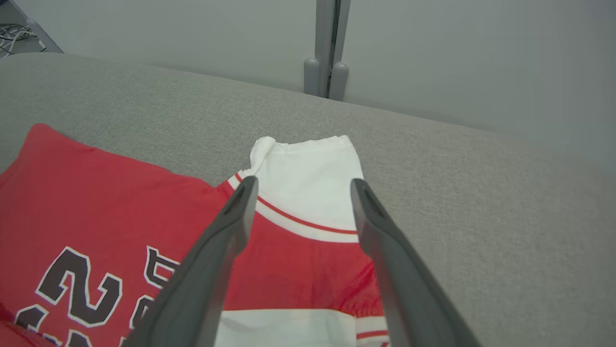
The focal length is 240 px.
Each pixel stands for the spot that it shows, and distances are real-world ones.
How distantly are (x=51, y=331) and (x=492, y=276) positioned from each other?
0.370 metres

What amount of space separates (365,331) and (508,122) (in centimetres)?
59.7

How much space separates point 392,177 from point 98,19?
89.8 cm

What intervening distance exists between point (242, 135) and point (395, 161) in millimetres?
178

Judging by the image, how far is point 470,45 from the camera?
42.6 centimetres

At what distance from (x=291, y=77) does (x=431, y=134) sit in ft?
1.376

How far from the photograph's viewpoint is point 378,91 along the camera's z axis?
574 mm

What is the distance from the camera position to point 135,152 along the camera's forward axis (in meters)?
0.261

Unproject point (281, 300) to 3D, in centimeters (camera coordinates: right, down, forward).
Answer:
(-2.0, 10.2, 18.5)

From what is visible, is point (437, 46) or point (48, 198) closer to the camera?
point (48, 198)

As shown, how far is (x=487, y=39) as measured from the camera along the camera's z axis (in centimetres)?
41.0

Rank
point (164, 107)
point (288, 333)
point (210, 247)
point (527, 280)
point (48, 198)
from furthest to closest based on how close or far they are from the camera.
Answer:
point (164, 107)
point (48, 198)
point (527, 280)
point (288, 333)
point (210, 247)

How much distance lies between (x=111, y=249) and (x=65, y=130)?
7.51 inches

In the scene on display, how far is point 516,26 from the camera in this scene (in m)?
0.379

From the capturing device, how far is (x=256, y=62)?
60.0 cm

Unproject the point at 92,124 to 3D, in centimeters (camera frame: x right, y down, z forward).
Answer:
(-26.9, -5.8, 28.6)

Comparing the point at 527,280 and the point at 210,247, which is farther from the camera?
the point at 527,280

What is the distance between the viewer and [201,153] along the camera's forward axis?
10.28 inches

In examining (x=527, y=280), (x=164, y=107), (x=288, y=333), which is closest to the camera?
(x=288, y=333)

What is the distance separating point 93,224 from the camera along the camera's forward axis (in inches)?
8.51

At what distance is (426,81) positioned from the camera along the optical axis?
0.513m

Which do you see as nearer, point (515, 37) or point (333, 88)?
point (515, 37)

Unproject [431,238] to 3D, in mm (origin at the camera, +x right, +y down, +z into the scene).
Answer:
(115, 63, 216)
